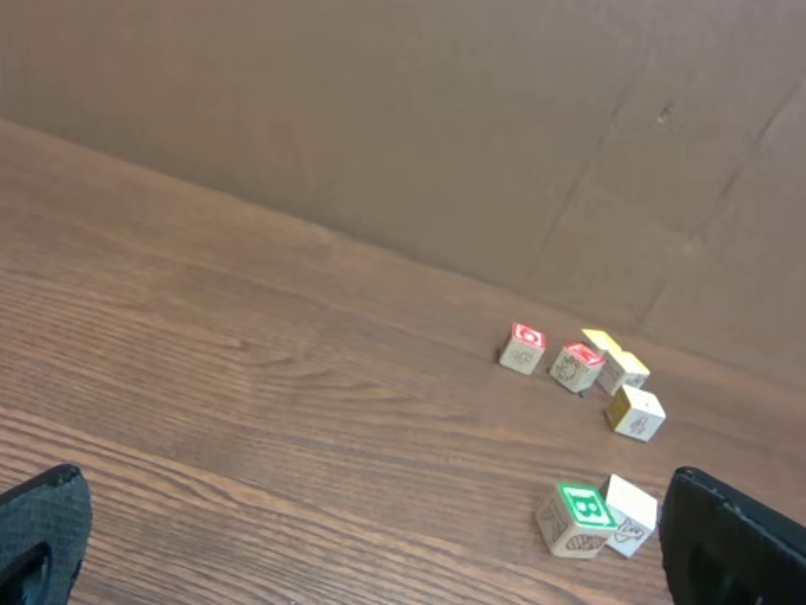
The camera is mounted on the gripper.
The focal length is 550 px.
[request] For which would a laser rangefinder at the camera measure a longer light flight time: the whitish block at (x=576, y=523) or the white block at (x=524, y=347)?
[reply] the white block
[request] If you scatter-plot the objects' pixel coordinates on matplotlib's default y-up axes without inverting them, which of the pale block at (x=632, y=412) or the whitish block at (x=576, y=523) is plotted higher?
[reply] the whitish block
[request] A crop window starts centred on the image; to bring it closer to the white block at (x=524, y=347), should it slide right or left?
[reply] right
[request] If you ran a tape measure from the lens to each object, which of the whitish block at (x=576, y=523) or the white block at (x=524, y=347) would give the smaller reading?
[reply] the whitish block
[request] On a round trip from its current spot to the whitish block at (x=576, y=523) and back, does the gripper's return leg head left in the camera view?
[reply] yes
